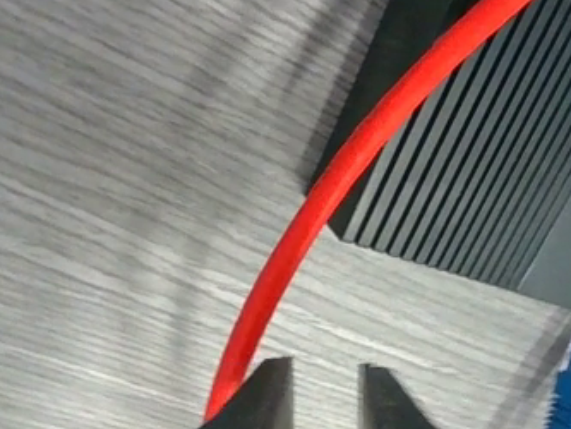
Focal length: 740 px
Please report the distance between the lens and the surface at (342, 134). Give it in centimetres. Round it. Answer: 17 centimetres
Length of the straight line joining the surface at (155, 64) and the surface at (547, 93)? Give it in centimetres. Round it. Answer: 8 centimetres
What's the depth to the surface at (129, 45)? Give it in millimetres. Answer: 161 millimetres
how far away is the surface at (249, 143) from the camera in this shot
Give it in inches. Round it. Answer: 7 inches
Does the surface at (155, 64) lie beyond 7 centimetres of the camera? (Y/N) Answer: Y
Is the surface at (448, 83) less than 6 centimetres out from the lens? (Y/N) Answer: N
